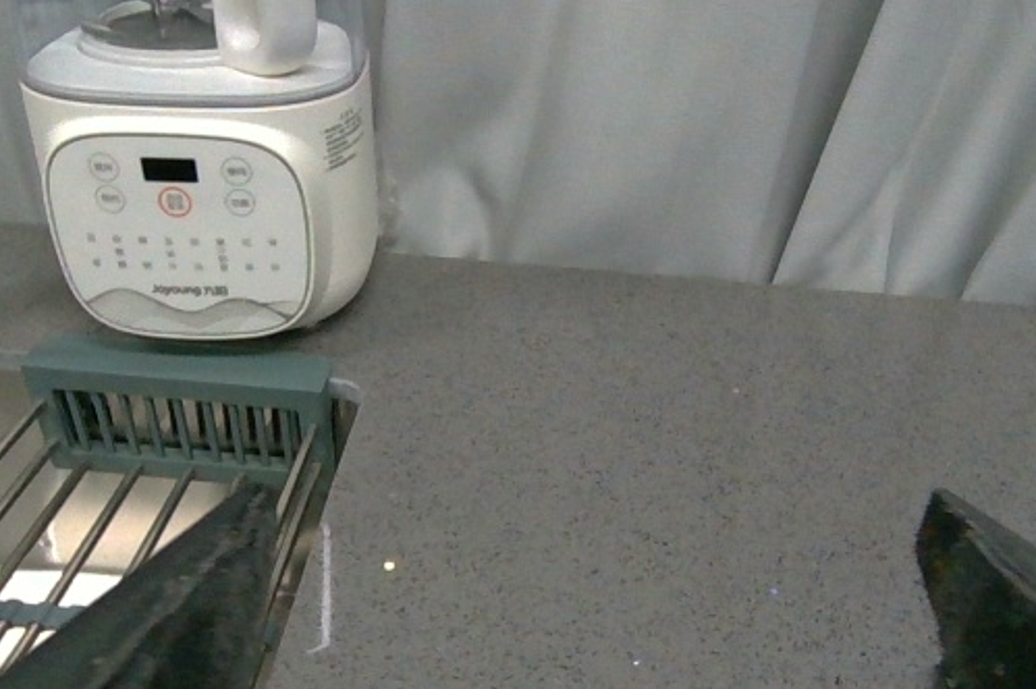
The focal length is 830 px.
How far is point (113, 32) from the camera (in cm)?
50.3
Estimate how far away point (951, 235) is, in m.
0.670
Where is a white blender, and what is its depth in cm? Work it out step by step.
Pixel: (196, 100)
Opposite edges: (25, 103), (366, 73)
Span in the image = sqrt((366 - 25)^2 + (103 - 73)^2) = 342 px
Actual span ≈ 19.8 cm
Distance from the camera = focal length * actual span / span in the image = 830 * 19.8 / 342 = 48.1 cm
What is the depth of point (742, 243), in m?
0.675
